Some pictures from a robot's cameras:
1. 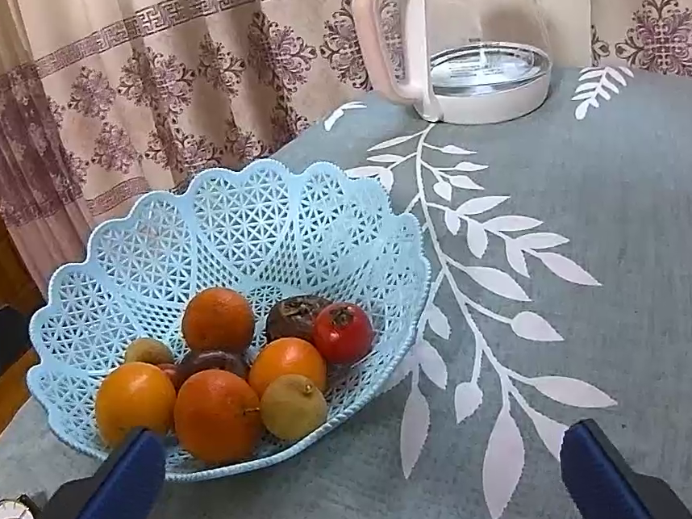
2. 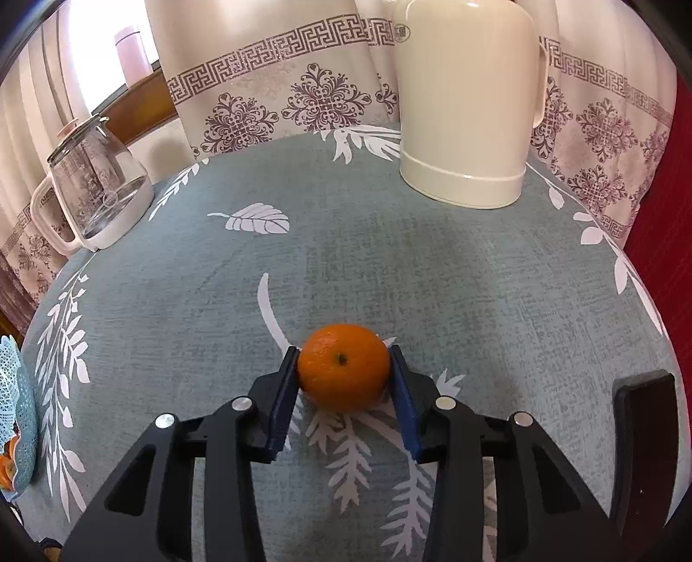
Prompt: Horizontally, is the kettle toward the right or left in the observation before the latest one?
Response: Right

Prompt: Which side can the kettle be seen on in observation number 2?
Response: Right

